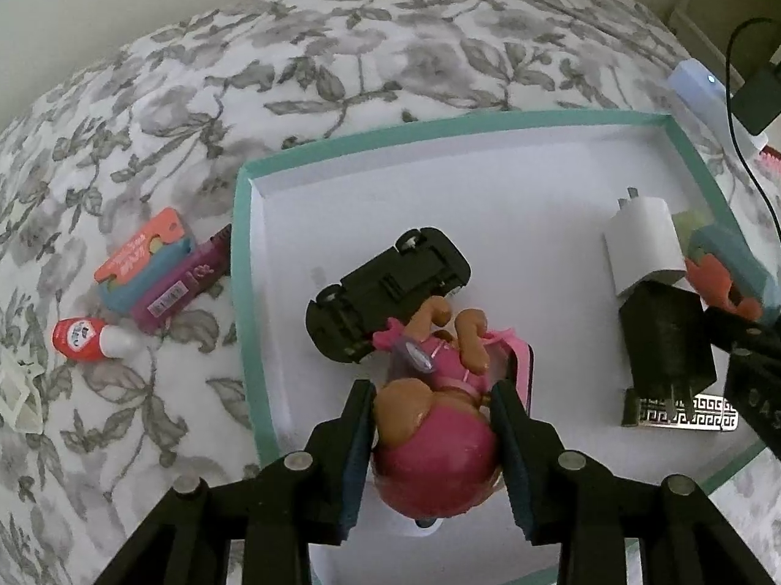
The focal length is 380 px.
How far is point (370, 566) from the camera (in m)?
0.144
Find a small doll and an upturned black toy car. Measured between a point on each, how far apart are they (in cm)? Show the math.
Small doll: pixel (437, 462), depth ≈ 9.1 cm
Upturned black toy car: pixel (388, 291), depth ≈ 16.3 cm
Difference across the image ≈ 4.9 cm
Depth difference = 16.3 - 9.1 = 7.2 cm
Distance = √(difference across the image² + depth difference²) = √(4.9² + 7.2²) = 8.7 cm
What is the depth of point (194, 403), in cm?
16.6
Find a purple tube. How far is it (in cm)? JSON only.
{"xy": [183, 285], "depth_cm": 17.5}
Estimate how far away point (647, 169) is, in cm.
23.0
